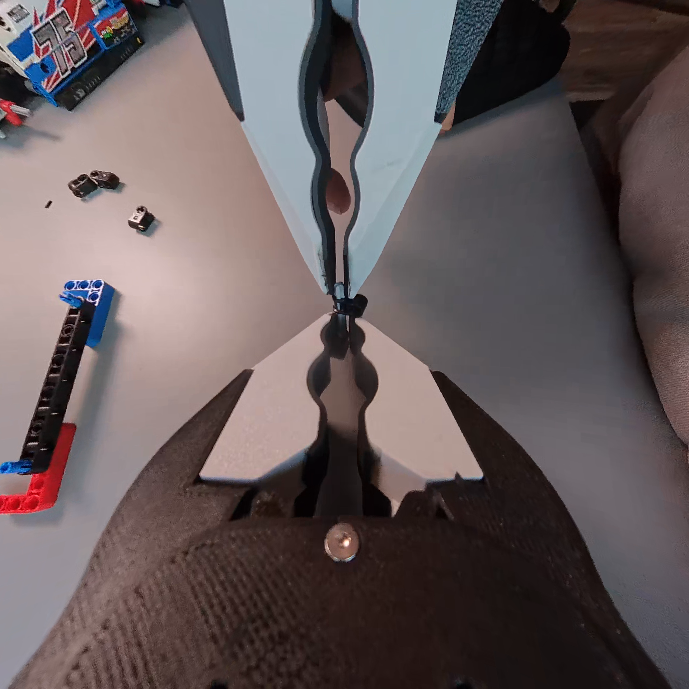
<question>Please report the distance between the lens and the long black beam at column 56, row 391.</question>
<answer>about 138 mm</answer>
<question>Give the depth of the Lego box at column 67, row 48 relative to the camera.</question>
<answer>about 221 mm</answer>
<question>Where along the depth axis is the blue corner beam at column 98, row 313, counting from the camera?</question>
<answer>about 164 mm</answer>
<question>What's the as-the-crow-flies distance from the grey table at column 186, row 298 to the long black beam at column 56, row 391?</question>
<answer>about 75 mm</answer>
